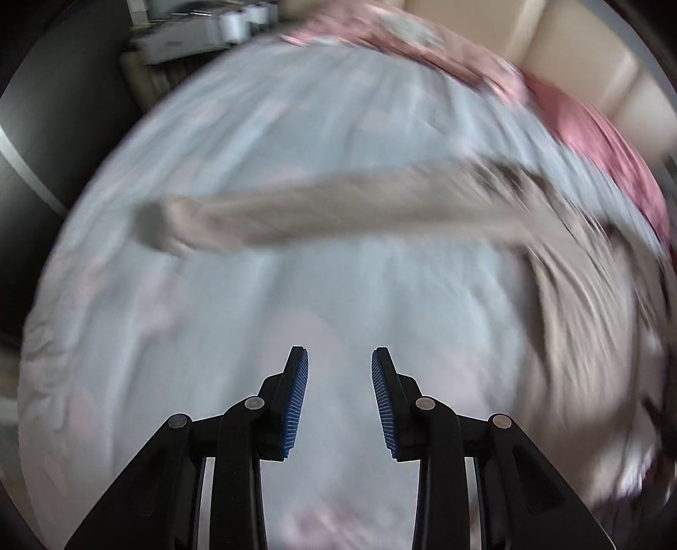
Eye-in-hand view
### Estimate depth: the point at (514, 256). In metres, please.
0.253 m.

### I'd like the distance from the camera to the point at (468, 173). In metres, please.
The camera is 0.293 m from the point at (468, 173).

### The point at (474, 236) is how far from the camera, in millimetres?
About 258 mm from the camera.

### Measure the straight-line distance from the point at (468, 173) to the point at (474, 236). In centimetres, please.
About 10.4 cm apart.

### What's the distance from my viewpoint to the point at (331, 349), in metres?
I'd estimate 0.211 m.

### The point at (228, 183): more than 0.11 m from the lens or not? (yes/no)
Yes

